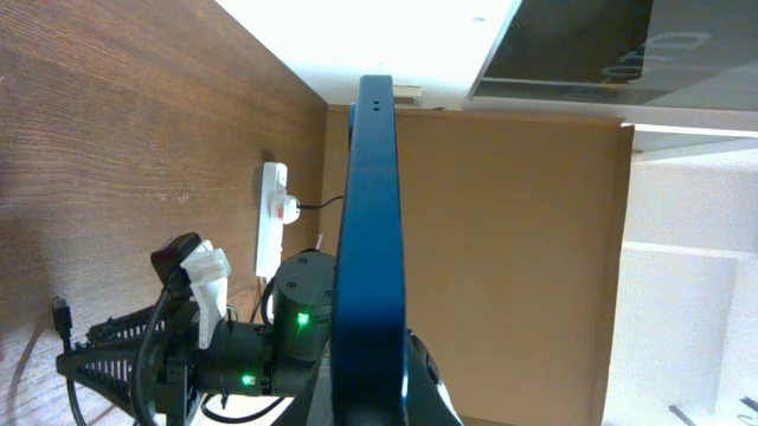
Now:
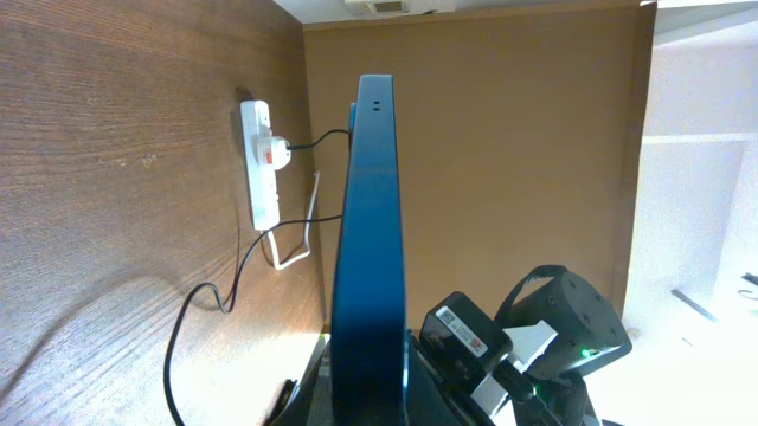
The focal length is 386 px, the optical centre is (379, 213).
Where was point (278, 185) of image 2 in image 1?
[284, 238]
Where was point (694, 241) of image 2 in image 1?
[689, 355]
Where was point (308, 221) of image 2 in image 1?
hidden
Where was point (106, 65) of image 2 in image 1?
[169, 121]
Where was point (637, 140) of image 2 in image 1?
[617, 243]
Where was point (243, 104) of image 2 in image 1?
[266, 164]
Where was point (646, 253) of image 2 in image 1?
[639, 361]
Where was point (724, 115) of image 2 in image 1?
[713, 232]
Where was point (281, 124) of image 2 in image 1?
[295, 185]
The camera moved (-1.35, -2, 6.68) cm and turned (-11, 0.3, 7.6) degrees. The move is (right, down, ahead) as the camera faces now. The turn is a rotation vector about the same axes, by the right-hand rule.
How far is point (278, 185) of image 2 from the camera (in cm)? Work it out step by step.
In image 1: (284, 238)
Lens distortion: small
With the camera's turn undone = (284, 238) rotated by (11, -0.3, -7.6) degrees = (281, 176)
Parallax in y = 176 - 185 = -9 px, too small to triangulate
Depth by eye: about 74.5 cm
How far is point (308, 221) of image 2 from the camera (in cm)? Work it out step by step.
In image 1: hidden, so can't triangulate
Depth by eye: about 94.3 cm
